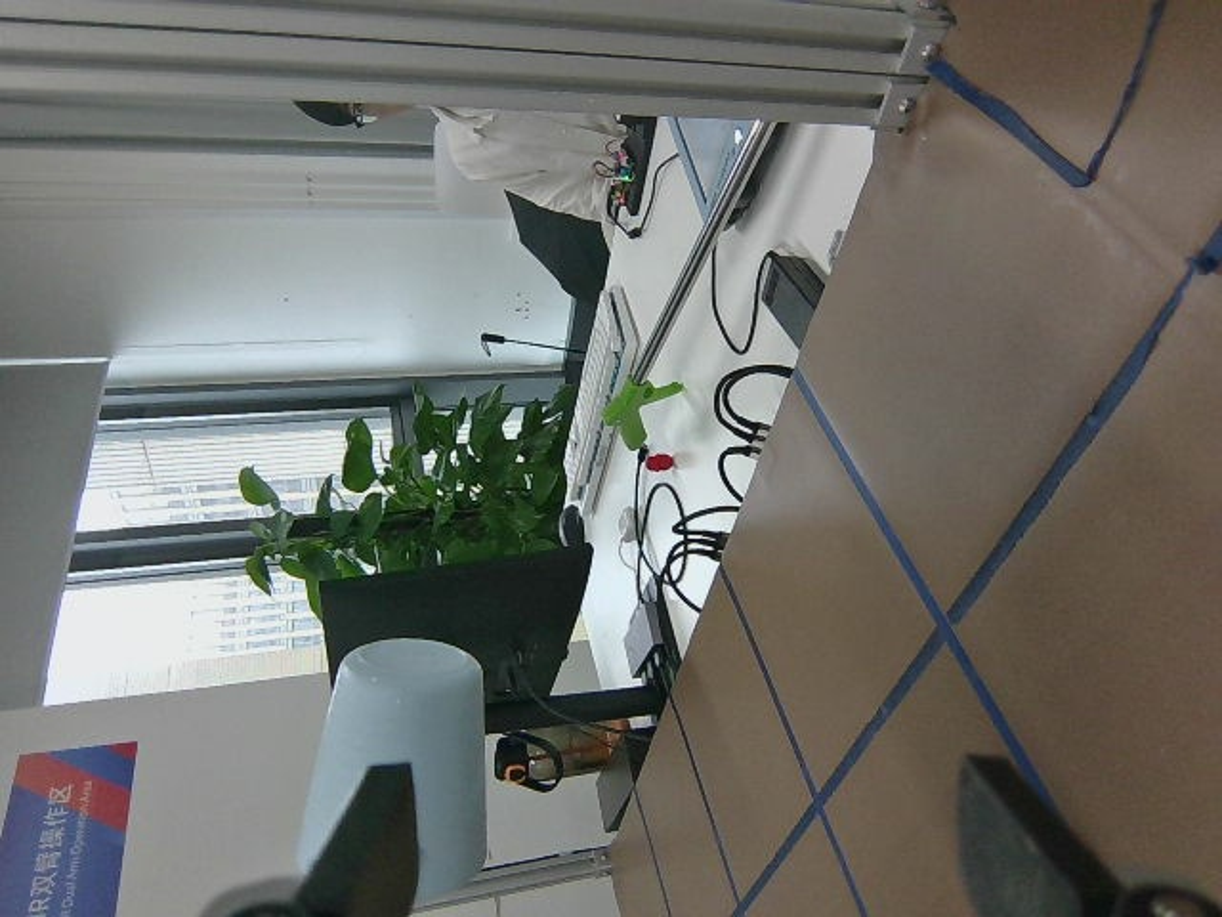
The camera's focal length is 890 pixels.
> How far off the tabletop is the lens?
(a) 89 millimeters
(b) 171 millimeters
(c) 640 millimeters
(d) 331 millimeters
(d)
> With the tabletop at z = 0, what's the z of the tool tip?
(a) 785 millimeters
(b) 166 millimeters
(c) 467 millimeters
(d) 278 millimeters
(d)
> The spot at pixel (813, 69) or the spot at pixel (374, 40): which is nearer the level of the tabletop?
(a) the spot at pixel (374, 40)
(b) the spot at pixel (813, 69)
(b)
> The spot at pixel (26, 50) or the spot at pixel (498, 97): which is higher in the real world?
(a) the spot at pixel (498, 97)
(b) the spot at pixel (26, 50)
(b)
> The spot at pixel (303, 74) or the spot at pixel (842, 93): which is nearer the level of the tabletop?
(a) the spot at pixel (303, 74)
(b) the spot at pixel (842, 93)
(b)
